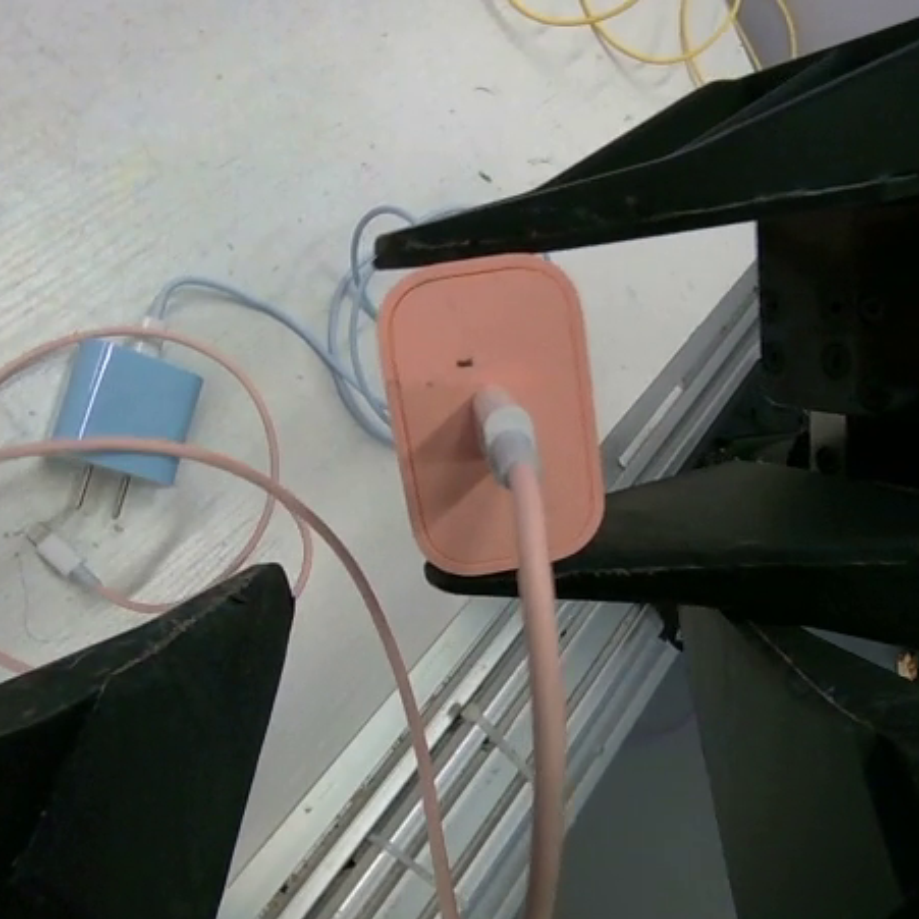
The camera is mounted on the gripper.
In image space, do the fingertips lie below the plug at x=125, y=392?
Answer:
yes
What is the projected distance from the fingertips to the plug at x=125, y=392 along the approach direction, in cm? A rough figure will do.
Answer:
~12 centimeters
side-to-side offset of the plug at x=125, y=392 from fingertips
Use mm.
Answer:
127 millimeters left
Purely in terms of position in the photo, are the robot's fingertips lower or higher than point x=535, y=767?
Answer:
higher
